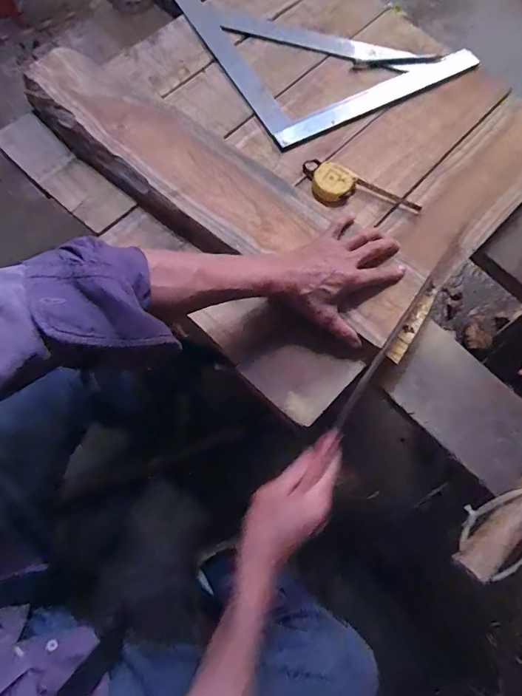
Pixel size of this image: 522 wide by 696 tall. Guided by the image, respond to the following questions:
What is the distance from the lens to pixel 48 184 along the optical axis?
2.002 ft

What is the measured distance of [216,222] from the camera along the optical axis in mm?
563

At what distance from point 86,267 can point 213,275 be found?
5.27 inches

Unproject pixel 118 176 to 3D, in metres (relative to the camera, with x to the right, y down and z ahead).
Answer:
(-0.202, -0.244, 0.591)

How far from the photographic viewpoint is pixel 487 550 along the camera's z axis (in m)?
0.474

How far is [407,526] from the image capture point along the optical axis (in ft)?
3.141

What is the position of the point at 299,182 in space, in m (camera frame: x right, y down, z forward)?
(0.059, -0.253, 0.635)

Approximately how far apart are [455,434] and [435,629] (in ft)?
2.295

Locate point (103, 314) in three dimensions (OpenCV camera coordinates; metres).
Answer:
(-0.123, -0.026, 0.327)

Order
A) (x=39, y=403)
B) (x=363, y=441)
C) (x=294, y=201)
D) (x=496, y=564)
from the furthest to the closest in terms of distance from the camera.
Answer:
1. (x=363, y=441)
2. (x=294, y=201)
3. (x=39, y=403)
4. (x=496, y=564)

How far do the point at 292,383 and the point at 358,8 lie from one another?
70.2 centimetres

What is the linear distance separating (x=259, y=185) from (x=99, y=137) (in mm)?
241

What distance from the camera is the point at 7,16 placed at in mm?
1294

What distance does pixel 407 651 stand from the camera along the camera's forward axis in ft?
3.186

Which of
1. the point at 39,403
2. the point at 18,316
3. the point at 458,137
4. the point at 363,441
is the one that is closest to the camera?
the point at 18,316

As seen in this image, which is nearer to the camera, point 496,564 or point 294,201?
point 496,564

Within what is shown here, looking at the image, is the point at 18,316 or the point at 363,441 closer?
the point at 18,316

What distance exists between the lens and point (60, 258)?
0.330m

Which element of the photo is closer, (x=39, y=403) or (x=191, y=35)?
(x=39, y=403)

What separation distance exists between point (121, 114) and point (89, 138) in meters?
0.058

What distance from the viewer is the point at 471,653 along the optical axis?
90.3cm

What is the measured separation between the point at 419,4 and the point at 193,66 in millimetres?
1344

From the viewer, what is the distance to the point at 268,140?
65.5 cm
